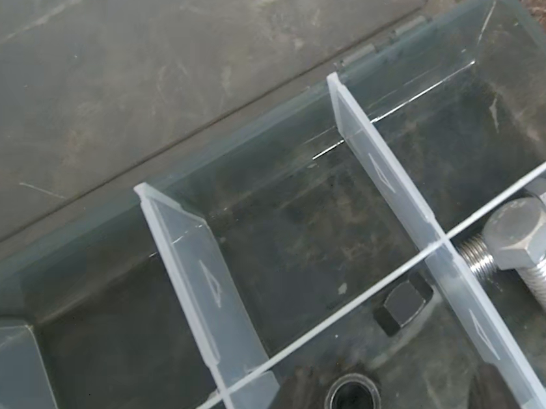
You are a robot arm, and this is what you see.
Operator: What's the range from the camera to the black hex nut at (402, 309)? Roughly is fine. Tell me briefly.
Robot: The distance from the camera to the black hex nut at (402, 309) is 16 centimetres.
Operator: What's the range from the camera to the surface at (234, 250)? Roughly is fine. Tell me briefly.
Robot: The distance from the camera to the surface at (234, 250) is 20 centimetres.
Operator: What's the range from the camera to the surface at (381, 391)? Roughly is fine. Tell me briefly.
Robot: The distance from the camera to the surface at (381, 391) is 18 centimetres.
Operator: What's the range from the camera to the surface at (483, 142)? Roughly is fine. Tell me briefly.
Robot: The distance from the camera to the surface at (483, 142) is 18 centimetres.
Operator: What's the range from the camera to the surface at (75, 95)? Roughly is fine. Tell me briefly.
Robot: The distance from the camera to the surface at (75, 95) is 23 centimetres.
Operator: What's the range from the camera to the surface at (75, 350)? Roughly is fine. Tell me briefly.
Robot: The distance from the camera to the surface at (75, 350) is 21 centimetres.
